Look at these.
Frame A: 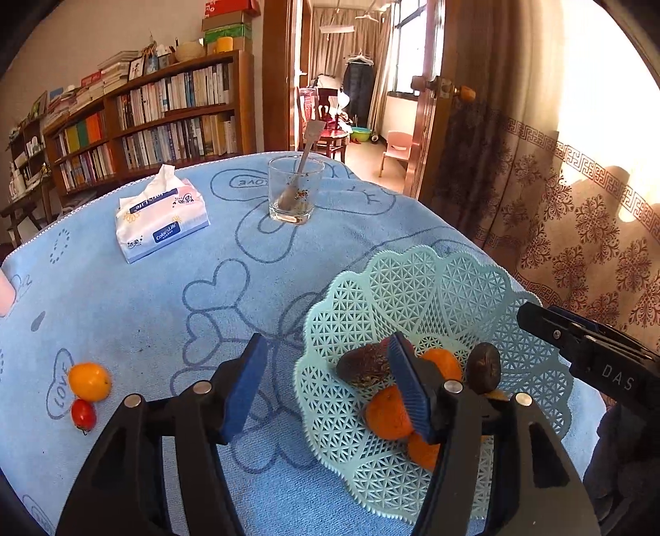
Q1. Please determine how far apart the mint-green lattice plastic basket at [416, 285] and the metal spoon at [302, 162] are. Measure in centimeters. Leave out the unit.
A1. 22.6

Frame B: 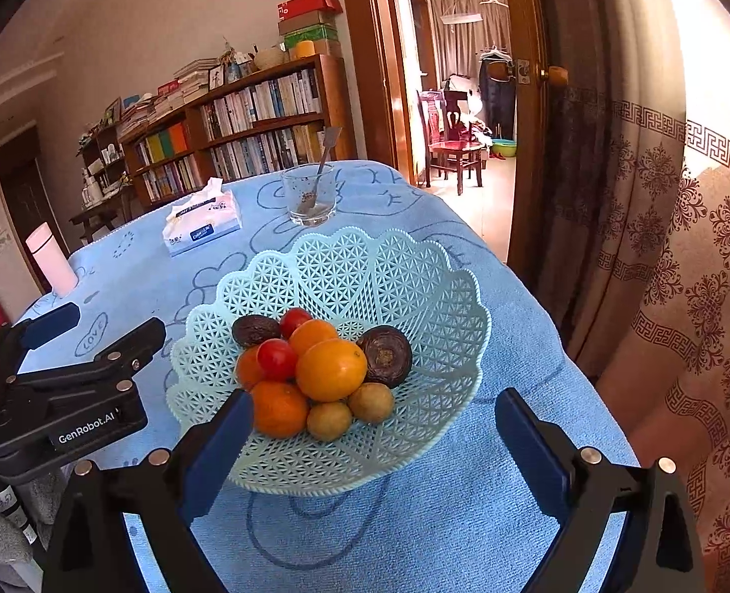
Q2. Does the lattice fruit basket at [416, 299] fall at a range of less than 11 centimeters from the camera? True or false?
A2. False

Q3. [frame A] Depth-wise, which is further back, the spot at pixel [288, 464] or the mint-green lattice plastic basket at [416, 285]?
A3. mint-green lattice plastic basket at [416, 285]

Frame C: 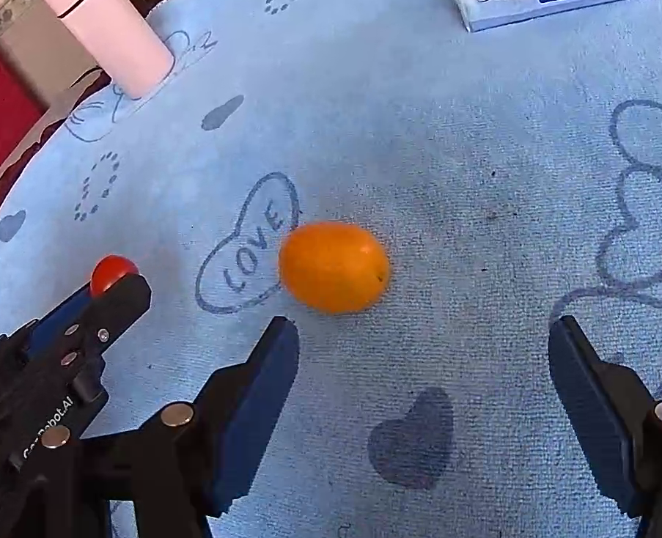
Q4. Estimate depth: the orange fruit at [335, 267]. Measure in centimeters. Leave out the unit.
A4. 16.7

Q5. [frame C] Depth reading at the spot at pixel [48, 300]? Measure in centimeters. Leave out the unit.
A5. 28.7

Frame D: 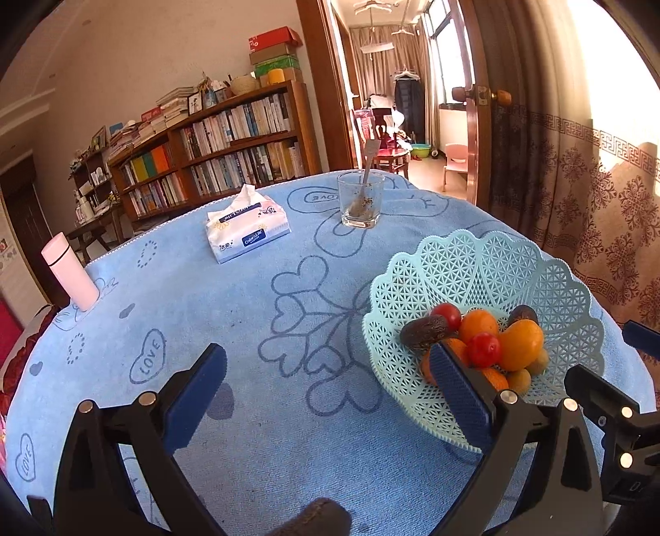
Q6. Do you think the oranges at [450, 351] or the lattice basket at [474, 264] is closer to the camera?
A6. oranges

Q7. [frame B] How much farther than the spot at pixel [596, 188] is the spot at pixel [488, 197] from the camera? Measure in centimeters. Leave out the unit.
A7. 174.2

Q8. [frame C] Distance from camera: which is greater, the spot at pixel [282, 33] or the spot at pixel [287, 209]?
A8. spot at pixel [282, 33]

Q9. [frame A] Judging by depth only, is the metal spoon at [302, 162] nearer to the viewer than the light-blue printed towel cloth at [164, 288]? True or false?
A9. False

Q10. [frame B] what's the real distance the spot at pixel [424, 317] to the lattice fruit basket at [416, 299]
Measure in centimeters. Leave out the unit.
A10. 1.7

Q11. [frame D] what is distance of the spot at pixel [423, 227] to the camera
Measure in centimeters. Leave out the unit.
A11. 34.7

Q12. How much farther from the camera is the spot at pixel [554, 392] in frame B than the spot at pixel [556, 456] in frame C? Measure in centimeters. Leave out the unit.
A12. 2.9

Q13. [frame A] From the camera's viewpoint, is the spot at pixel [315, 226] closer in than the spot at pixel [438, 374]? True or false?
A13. False

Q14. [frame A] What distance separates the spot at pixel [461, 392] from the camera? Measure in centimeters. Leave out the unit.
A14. 6.9

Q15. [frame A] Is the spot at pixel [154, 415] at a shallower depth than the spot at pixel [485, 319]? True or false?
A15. True

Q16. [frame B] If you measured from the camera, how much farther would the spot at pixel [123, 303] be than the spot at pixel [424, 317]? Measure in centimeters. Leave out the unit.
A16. 11.9

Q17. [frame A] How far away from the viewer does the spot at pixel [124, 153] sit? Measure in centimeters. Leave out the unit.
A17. 98.7

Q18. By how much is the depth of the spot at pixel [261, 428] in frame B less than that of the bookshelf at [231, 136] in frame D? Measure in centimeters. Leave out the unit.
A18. 102.3

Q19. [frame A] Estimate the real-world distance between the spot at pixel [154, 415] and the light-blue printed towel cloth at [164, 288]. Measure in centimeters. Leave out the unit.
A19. 20.4

